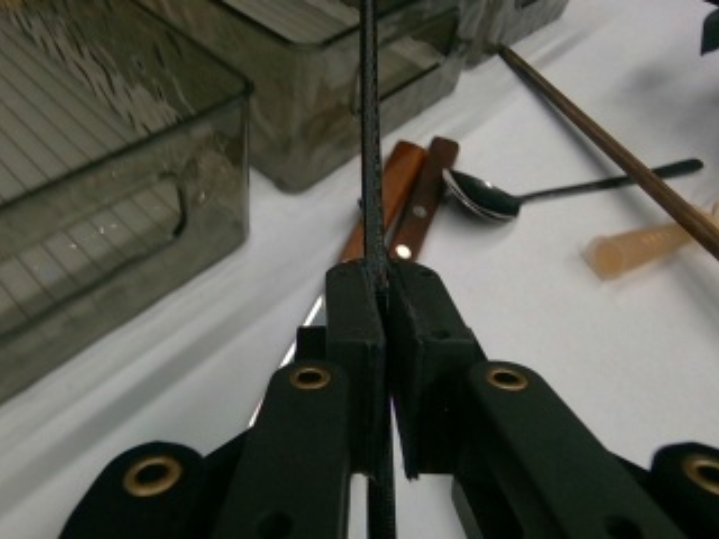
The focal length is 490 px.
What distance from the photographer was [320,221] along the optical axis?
0.232m

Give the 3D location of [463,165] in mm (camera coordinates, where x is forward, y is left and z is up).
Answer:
(273, -57, 58)

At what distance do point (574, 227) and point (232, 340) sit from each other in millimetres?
181

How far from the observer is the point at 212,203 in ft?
0.583

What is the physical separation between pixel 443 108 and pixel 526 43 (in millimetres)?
119

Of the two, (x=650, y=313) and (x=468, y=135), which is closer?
(x=650, y=313)

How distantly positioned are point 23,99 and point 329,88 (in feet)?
0.556

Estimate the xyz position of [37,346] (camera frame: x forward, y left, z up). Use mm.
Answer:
(153, 105, -25)

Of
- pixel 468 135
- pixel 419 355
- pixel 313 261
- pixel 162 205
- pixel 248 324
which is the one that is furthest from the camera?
pixel 468 135

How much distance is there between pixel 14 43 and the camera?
271 millimetres

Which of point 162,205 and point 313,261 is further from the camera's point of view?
point 313,261

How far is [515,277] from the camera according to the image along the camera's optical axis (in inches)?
9.09

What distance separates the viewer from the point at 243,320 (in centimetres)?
19.5

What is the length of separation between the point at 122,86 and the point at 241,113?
105mm

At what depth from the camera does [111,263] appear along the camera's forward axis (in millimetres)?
157

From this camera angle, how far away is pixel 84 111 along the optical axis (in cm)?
24.7

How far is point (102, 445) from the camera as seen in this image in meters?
0.159
